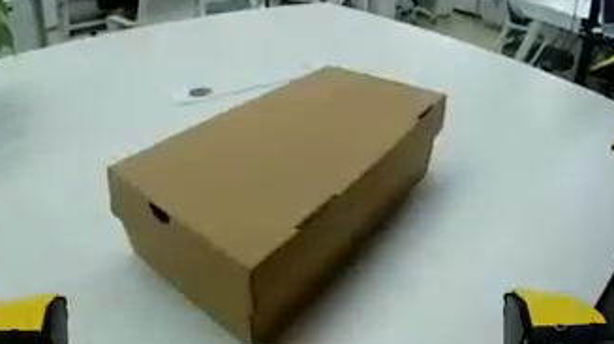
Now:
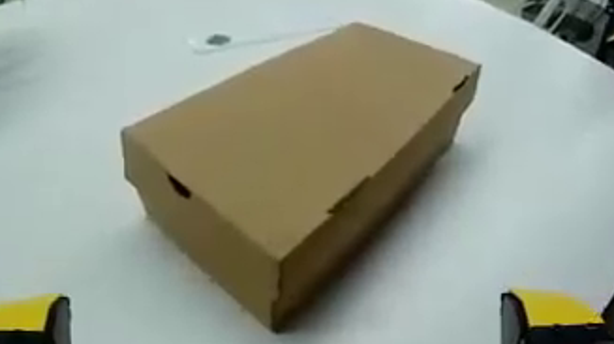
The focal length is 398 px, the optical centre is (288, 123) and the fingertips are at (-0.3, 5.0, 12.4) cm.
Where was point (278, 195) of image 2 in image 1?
[250, 215]
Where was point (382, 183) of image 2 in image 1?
[353, 204]
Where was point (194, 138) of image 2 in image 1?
[175, 171]
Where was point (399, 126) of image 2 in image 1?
[365, 152]
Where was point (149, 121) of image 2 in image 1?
[133, 158]
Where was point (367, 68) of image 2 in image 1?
[337, 105]
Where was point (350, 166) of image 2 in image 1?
[318, 189]
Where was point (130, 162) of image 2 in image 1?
[115, 196]
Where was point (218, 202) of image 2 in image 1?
[194, 222]
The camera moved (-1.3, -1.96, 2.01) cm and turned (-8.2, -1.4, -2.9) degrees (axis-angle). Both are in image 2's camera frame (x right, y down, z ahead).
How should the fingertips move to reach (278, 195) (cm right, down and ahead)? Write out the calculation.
Match in image 1: (250, 215)
Lens distortion: small
With the camera's turn undone = (250, 215) rotated by (8.2, 1.4, 2.9) degrees = (257, 155)
Parallax in y = 155 - 195 = -40 px
Pixels from centre = 155 - 123 = 32 px
Depth = (focal length × move down - pixels from centre × move ahead) / parallax = (398 × (-1.96) - 32 × 2.01) / (-40) = (-780.08 - 64.32) / (-40) = -844.4 / (-40) = 21.1 cm
Right of the camera = (x - centre x) × depth / focal length = (278 - 288) × 21.1 / 398 = -0.5 cm
Down from the camera = (y - centre y) × depth / focal length = (195 - 123) × 21.1 / 398 = 3.8 cm
Offset = (right, down, depth) - fingertips = (-0.5, 3.8, 21.1) - (-0.3, 5.0, 12.4) = (-0.2, -1.2, 8.7) cm
Between the fingers? no
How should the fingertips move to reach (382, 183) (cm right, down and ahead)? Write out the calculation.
Match in image 1: (353, 204)
Lens distortion: small
With the camera's turn undone = (353, 204) rotated by (8.2, 1.4, 2.9) degrees = (359, 150)
Parallax in y = 150 - 183 = -33 px
Pixels from centre = 150 - 123 = 27 px
Depth = (focal length × move down - pixels from centre × move ahead) / parallax = (398 × (-1.96) - 27 × 2.01) / (-33) = (-780.08 - 54.27) / (-33) = -834.35 / (-33) = 25.3 cm
Right of the camera ≈ 6.1 cm
Down from the camera ≈ 3.9 cm
Offset = (right, down, depth) - fingertips = (6.1, 3.9, 25.3) - (-0.3, 5.0, 12.4) = (6.4, -1.1, 12.9) cm
Between the fingers? no
